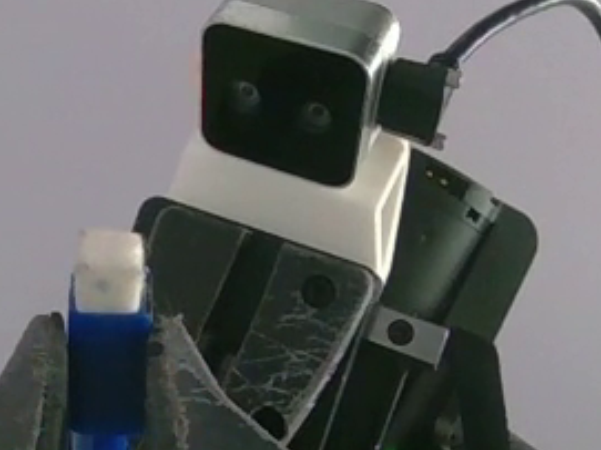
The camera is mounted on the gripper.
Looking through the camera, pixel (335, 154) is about 9.1 inches away.
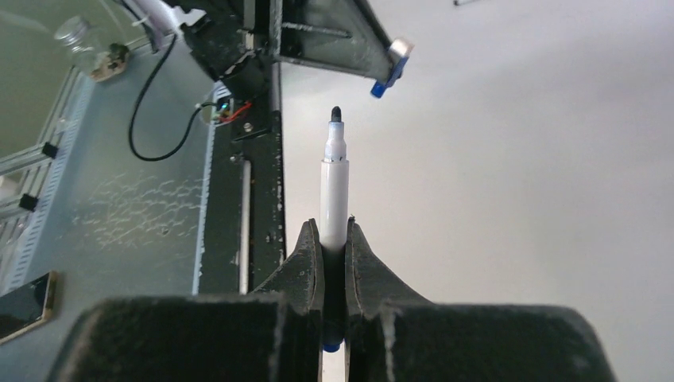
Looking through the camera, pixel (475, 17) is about 20.2 inches away.
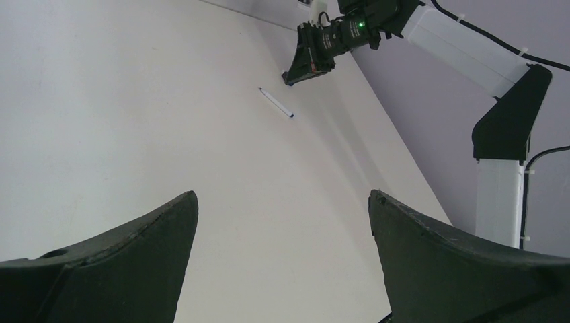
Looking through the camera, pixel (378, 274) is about 19.8 inches away.
